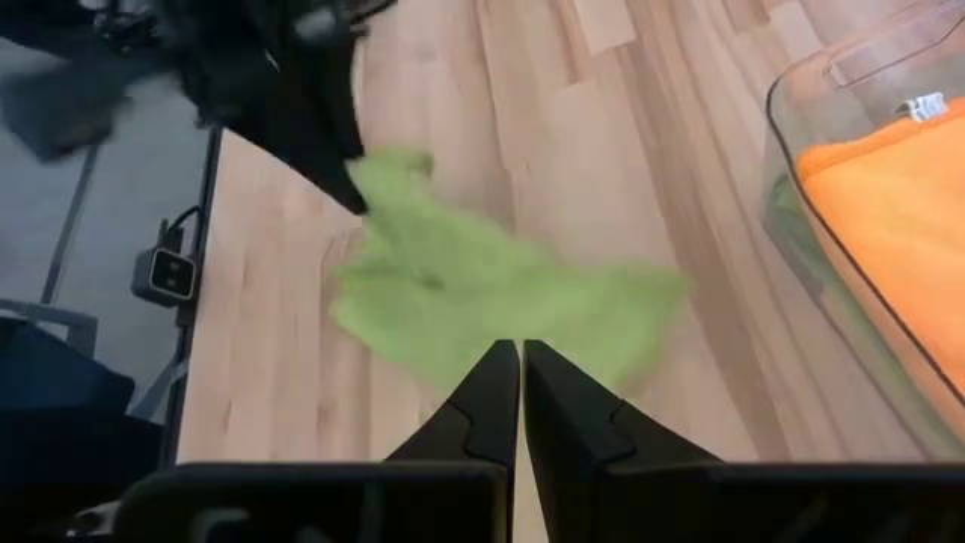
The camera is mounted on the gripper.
Left or right: which way does the green cloth @ column 450, row 287 travel to reach the small white tag in this shot?
Right
Moving 40 cm along the pointing direction, do the gripper's fingertips overshoot the small white tag?
Yep
To bring the small white tag over to the green cloth @ column 450, row 287, does the robot need to move it down or up in the image?
Down
